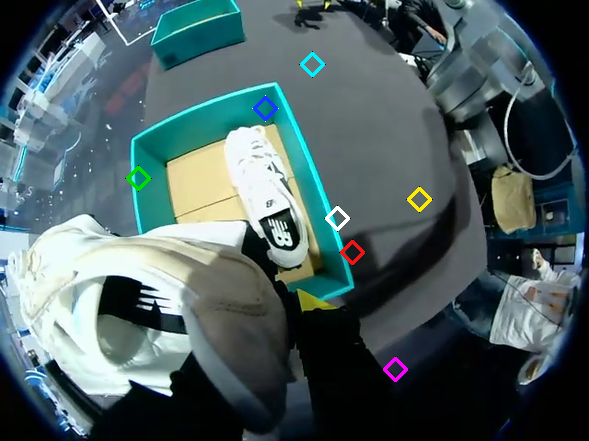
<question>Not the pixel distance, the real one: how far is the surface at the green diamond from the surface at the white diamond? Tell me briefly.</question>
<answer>About 40.8 centimetres, straight-line.</answer>
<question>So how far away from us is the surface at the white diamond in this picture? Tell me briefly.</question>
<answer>Somewhere near 41.1 centimetres.</answer>
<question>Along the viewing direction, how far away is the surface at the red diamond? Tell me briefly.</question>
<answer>About 40.7 centimetres from the camera.</answer>
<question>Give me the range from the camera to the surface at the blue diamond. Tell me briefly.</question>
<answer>35.3 centimetres or so.</answer>
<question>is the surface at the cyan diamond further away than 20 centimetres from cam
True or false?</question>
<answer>true</answer>
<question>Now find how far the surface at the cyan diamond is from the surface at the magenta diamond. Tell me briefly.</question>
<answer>About 207.4 centimetres.</answer>
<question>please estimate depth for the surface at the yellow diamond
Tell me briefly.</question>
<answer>42.6 centimetres, roughly.</answer>
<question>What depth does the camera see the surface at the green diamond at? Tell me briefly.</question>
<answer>I'd say 27.1 centimetres.</answer>
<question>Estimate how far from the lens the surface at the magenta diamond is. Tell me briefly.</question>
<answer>Depth: 111.0 centimetres.</answer>
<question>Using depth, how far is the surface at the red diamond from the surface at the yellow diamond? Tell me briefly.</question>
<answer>Around 23.7 centimetres, point to point.</answer>
